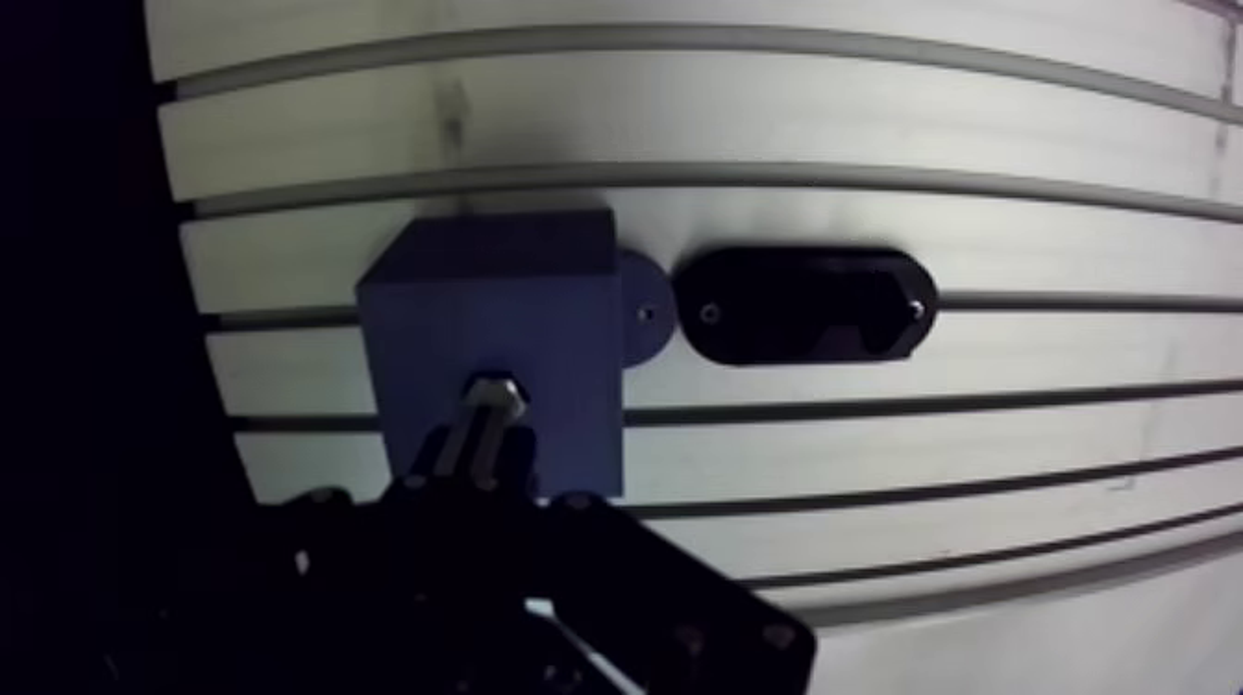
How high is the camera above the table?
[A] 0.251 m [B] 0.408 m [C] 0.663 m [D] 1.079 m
[A]
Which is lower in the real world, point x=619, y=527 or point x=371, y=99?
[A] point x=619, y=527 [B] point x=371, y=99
[B]
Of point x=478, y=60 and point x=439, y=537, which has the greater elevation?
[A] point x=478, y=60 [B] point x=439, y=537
[B]
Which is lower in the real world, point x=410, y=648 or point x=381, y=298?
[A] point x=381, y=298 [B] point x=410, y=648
[A]
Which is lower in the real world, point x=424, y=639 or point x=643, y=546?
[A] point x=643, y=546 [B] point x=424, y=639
[A]
